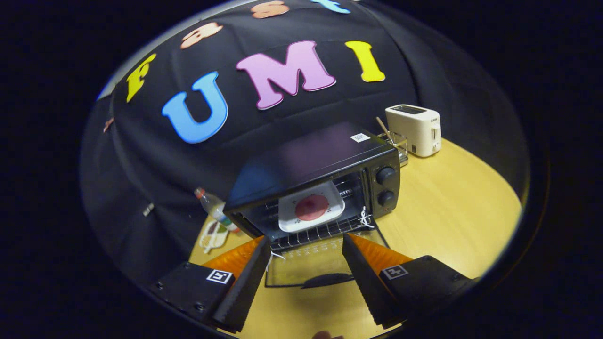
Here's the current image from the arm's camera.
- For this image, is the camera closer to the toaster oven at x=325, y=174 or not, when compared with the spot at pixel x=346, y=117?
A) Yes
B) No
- A) Yes
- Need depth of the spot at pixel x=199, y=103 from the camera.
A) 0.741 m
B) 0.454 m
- B) 0.454 m
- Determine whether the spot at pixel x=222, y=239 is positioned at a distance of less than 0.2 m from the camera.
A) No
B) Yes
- A) No
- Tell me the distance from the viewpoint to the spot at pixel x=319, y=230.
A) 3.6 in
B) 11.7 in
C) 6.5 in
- B) 11.7 in
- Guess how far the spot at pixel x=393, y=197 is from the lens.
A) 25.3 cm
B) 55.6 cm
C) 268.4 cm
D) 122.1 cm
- A) 25.3 cm
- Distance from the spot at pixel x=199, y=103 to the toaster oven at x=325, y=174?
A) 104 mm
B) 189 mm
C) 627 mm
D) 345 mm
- C) 627 mm
